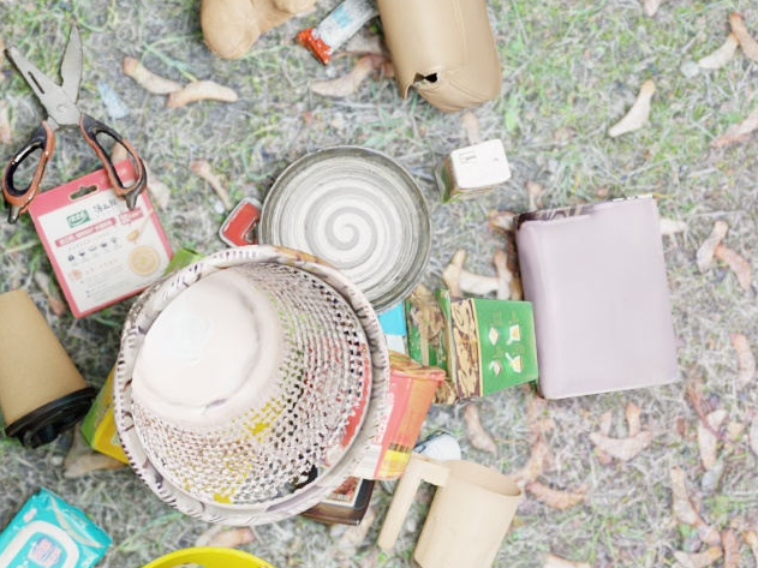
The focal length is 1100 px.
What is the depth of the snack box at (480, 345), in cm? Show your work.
Opposite edges: (407, 345), (536, 345)
Physical size ≈ 13.2 cm
Size in the image = 536 - 407 = 129 px
Depth = focal length * physical size / size in the image = 1100 * 13.2 / 129 = 112.6 cm
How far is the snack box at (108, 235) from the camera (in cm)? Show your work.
Opposite edges: (78, 178), (130, 296)
Physical size ≈ 13.0 cm
Size in the image = sqrt((130 - 78)^2 + (296 - 178)^2) = 129 px
Depth = focal length * physical size / size in the image = 1100 * 13.0 / 129 = 110.9 cm
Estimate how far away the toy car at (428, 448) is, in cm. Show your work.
Opposite edges: (383, 482), (462, 452)
Physical size ≈ 8.9 cm
Size in the image = sqrt((462 - 383)^2 + (482 - 452)^2) = 85 px
Depth = focal length * physical size / size in the image = 1100 * 8.9 / 85 = 115.2 cm
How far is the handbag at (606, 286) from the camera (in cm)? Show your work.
Opposite edges: (583, 204), (610, 391)
Physical size ≈ 19.6 cm
Size in the image = sqrt((610 - 583)^2 + (391 - 204)^2) = 189 px
Depth = focal length * physical size / size in the image = 1100 * 19.6 / 189 = 114.1 cm
